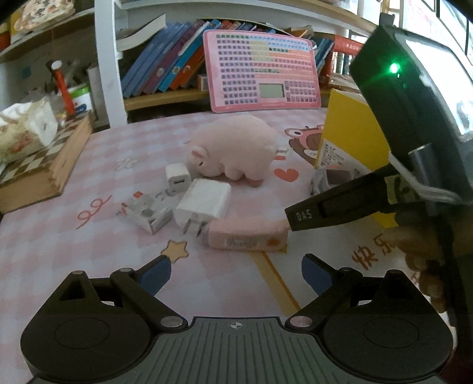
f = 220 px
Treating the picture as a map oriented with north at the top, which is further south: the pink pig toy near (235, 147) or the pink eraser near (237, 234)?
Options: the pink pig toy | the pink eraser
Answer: the pink eraser
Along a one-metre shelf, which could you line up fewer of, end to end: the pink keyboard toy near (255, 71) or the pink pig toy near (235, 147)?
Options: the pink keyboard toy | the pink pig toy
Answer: the pink keyboard toy
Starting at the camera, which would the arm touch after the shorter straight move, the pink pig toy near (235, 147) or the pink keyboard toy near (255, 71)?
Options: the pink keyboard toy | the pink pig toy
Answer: the pink pig toy
